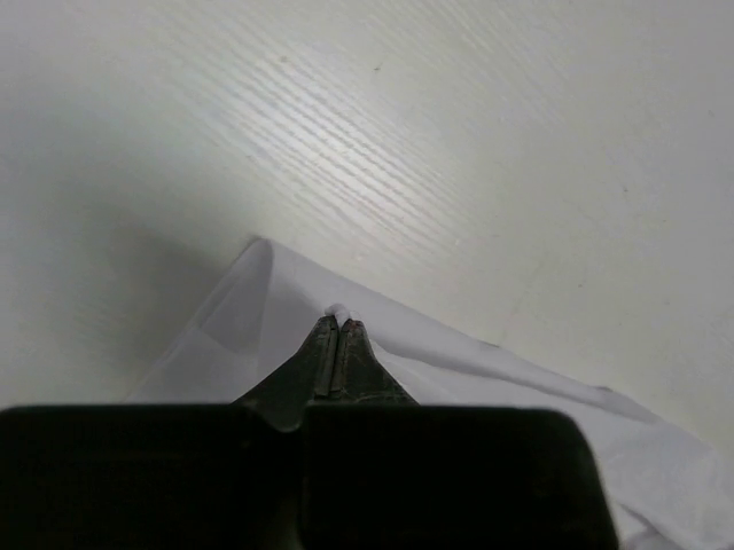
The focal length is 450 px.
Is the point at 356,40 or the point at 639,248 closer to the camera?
the point at 356,40

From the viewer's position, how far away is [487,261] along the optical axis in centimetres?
24.8

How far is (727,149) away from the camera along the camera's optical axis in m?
0.271

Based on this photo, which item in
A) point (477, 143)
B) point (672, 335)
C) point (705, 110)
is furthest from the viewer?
point (672, 335)

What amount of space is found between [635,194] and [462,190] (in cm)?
11.2

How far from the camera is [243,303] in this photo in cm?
22.0

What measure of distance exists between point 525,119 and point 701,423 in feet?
0.858

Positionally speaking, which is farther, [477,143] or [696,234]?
[696,234]

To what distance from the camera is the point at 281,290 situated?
0.223 m

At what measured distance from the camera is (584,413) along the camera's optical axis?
0.955 ft

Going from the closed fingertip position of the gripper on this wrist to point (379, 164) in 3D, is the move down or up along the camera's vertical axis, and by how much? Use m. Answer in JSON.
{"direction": "up", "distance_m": 0.073}

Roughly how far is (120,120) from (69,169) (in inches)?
1.17

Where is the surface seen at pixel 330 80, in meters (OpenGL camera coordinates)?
(-0.013, 0.092, -0.207)

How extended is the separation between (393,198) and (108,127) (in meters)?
0.132

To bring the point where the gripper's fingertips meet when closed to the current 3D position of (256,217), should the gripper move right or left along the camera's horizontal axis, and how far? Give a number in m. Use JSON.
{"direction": "left", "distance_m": 0.043}

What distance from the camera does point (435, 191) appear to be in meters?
0.231

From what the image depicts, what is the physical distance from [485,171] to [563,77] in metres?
0.064

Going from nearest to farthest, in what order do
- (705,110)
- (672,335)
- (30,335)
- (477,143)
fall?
(30,335) < (477,143) < (705,110) < (672,335)

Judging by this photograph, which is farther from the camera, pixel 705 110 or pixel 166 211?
pixel 705 110

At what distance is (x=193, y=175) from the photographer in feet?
0.661

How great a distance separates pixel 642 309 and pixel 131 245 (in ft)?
0.973

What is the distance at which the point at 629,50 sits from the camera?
24.0 cm

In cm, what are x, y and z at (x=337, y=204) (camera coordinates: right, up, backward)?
(-1.0, 3.7, -22.0)

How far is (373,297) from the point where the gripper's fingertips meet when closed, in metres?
0.087

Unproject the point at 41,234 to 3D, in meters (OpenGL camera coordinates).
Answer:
(-0.136, 0.019, -0.192)

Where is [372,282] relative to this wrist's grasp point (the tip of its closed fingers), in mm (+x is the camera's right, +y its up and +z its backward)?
(13, 15, -85)

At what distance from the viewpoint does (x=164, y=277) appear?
208mm
